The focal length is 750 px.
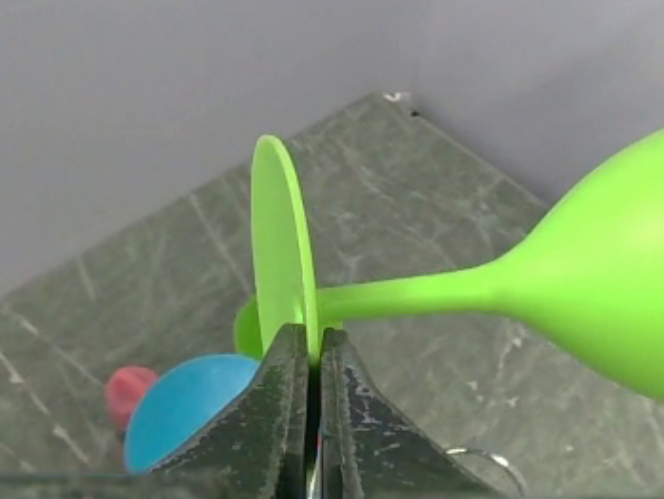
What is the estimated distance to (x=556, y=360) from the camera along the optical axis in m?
0.776

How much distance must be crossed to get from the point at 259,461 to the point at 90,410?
25.36 inches

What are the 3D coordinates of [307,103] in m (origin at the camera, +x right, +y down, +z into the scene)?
(-0.031, -0.181, 0.931)

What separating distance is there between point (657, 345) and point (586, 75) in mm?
748

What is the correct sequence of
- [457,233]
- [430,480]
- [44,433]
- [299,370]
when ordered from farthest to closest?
[457,233]
[44,433]
[299,370]
[430,480]

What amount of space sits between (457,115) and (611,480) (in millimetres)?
524

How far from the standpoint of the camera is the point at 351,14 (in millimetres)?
870

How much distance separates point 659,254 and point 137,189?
704 mm

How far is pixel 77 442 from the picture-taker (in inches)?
25.78

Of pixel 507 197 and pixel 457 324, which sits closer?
pixel 457 324

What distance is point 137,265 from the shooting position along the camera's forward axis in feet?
2.600

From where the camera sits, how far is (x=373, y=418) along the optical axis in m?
0.096

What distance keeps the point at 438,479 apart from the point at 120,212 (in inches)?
30.34

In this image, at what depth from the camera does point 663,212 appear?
166mm

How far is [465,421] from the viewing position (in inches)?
28.15

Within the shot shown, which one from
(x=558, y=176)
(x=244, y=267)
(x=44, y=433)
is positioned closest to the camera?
(x=44, y=433)

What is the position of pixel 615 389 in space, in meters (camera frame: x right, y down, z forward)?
(0.289, 0.143, 0.761)

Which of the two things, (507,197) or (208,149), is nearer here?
(208,149)

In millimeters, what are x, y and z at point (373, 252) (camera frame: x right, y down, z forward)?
(47, 3, 844)

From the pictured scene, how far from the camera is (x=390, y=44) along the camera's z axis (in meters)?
0.968

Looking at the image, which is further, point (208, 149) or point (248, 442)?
point (208, 149)

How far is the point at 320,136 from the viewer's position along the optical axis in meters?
0.963

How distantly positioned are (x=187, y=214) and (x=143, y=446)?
0.558 meters
